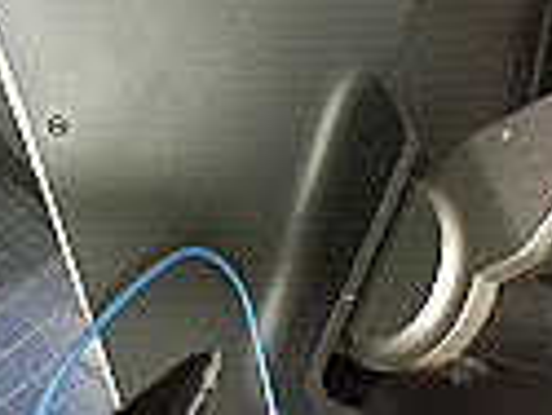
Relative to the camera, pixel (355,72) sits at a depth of twenty-six centimetres.
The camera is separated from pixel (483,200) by twenty centimetres.
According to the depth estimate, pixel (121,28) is twenty centimetres from the camera.
